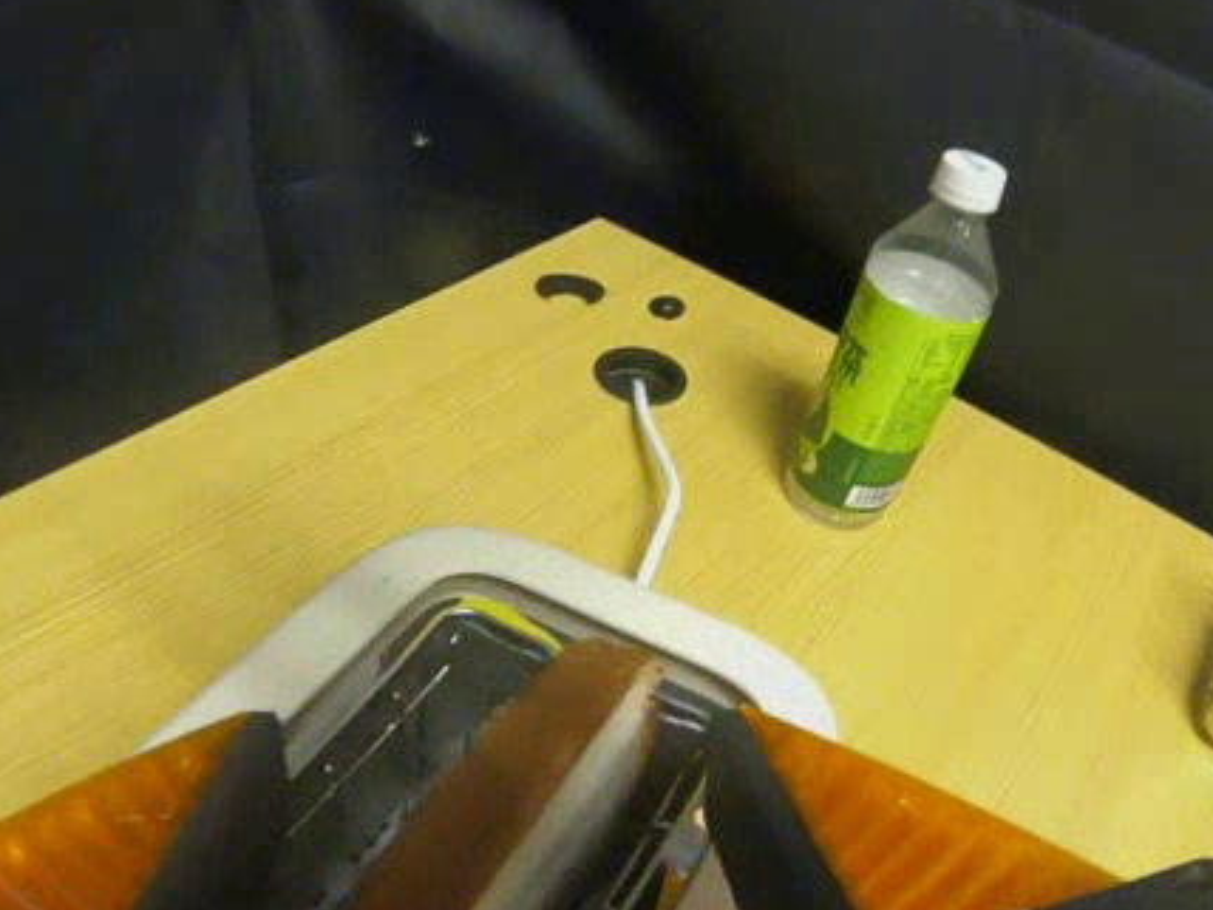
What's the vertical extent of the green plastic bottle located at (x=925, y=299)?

8.4 inches

